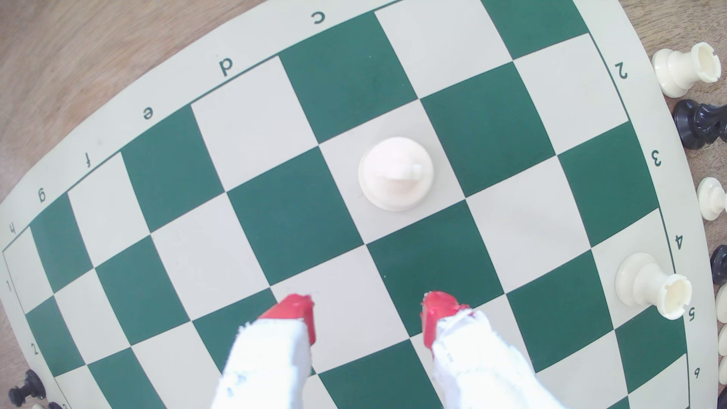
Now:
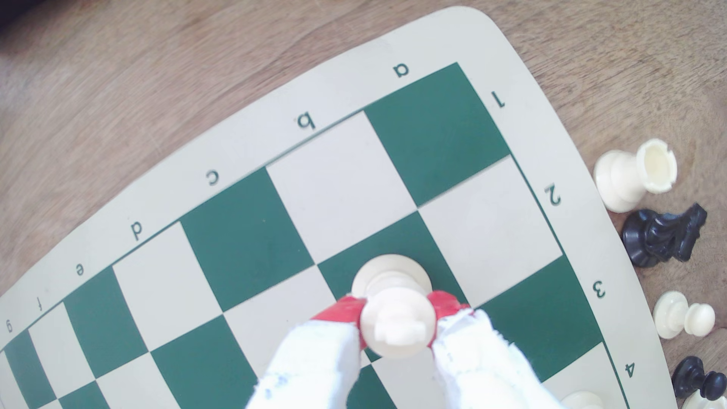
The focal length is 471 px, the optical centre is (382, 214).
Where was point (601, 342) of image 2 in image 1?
[657, 208]
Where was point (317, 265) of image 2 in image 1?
[421, 100]
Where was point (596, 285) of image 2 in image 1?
[654, 154]
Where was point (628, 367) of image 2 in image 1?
[678, 238]
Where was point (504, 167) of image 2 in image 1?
[582, 41]
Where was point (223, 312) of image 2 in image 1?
[320, 144]
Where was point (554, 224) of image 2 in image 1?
[622, 93]
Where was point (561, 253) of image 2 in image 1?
[627, 119]
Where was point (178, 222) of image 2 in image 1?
[277, 56]
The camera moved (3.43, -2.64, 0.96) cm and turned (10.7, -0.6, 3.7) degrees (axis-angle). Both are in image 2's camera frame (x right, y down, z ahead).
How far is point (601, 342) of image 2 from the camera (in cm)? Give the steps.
Same point in image 1: (657, 208)
Lens distortion: too large to triangulate
Depth by eye ~ 14.3 cm
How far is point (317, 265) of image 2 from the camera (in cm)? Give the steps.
Same point in image 1: (421, 100)
Lens distortion: small
Corrected for the turn = (421, 100) rotated by (-10.7, 0.6, -3.7) degrees = (420, 188)
Disparity in x = 420 - 317 = 103 px
Pixels from centre = 420 - 382 = 38 px
Depth = (focal length * move right - pixels from centre * move ahead) / disparity = (471 * 3.43 - 38 * 0.96) / 103 = (1615.53 - 36.48) / 103 = 1579.05 / 103 = 15.3 cm
